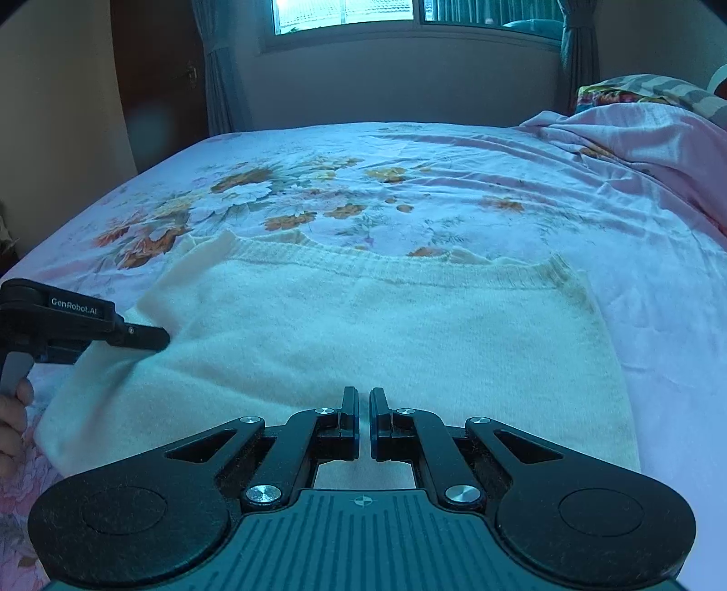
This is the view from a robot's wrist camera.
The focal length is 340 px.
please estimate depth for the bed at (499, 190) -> 0.422m
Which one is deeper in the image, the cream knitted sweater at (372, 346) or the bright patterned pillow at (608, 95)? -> the bright patterned pillow
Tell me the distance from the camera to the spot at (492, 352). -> 0.206m
